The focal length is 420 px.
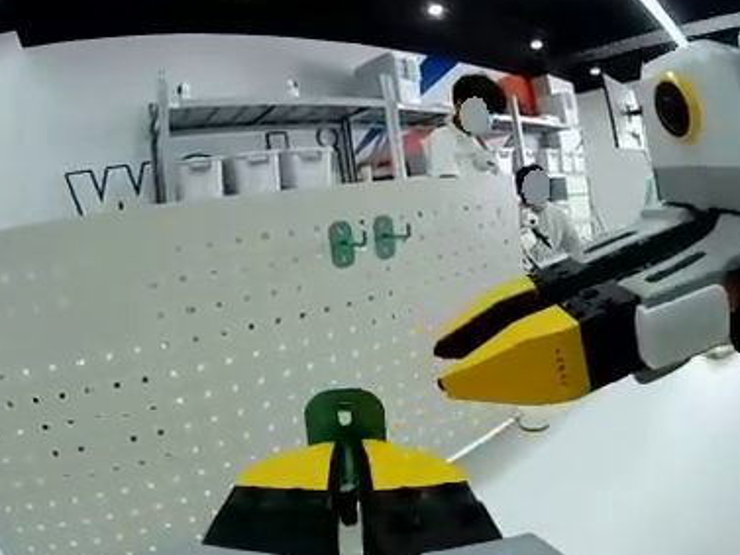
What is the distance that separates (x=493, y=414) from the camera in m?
0.567

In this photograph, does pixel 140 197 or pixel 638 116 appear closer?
pixel 638 116

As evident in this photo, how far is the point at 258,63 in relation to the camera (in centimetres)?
270.3

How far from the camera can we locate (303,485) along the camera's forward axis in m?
0.082

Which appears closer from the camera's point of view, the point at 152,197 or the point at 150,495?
the point at 150,495

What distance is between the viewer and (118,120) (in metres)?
2.181

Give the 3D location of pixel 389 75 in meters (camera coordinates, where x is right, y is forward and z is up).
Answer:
(0.153, 2.625, 1.389)

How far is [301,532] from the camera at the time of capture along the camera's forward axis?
6.4cm

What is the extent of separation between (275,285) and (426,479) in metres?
0.301

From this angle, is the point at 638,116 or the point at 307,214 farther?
the point at 638,116

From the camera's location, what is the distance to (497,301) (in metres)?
0.152

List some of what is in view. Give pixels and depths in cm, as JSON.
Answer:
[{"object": "white perforated mounting plate", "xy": [154, 357], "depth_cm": 30.7}, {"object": "table", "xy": [625, 495], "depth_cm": 36.7}, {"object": "small green hook", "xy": [344, 418], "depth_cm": 11.7}]

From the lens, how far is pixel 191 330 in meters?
0.325

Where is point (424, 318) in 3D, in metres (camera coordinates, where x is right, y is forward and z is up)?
(0.063, 0.471, -0.047)

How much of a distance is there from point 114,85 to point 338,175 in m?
1.820

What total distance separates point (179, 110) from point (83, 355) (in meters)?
2.135

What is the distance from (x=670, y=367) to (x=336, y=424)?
0.121 meters

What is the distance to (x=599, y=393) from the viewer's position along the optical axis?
619mm
